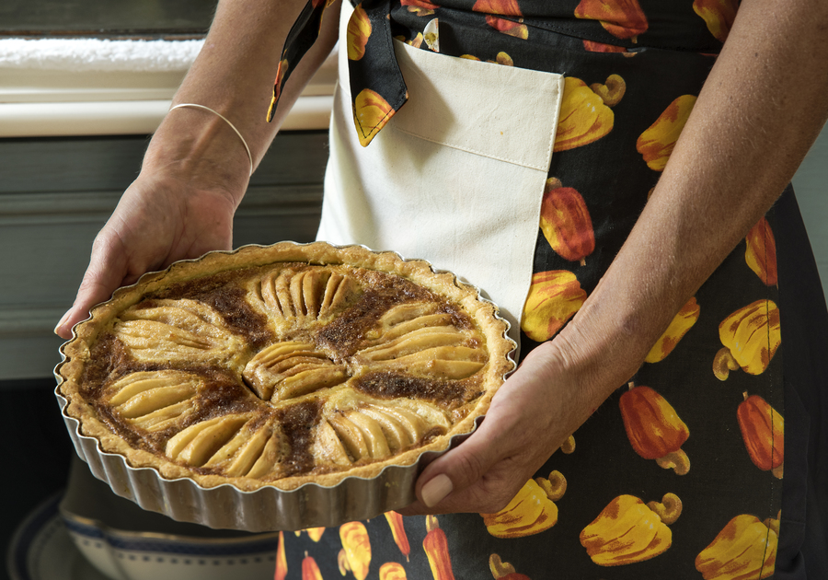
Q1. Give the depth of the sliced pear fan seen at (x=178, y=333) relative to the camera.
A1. Roughly 24.6 in.

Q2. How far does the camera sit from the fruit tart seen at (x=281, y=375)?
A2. Around 23.4 in.

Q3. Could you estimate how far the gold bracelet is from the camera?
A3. Its depth is about 28.1 in.

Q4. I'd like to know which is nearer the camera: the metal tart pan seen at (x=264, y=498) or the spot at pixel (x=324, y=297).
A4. The metal tart pan seen at (x=264, y=498).

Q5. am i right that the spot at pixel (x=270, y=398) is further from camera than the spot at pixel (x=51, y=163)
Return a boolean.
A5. False

